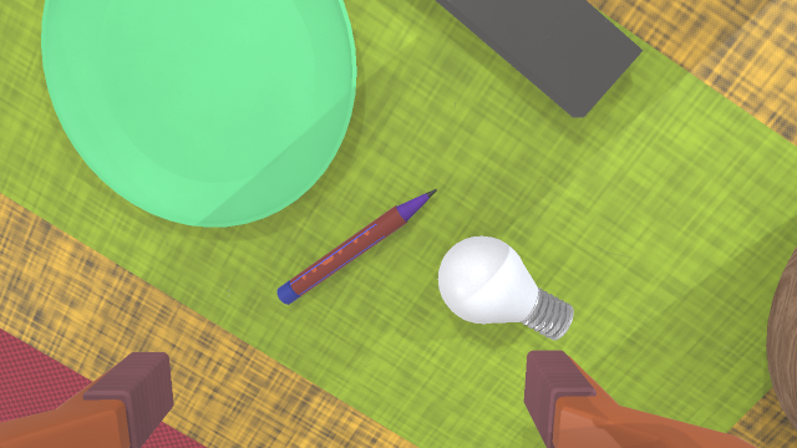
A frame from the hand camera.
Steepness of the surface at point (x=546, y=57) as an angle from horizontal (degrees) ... 0
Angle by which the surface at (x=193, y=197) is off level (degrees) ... 20
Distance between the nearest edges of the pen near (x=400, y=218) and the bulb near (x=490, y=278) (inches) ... 0.8
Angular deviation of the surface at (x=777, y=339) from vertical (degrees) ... 12
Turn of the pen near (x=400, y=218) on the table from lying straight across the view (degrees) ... 36
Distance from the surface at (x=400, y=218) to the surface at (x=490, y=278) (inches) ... 1.8
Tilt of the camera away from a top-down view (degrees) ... 14
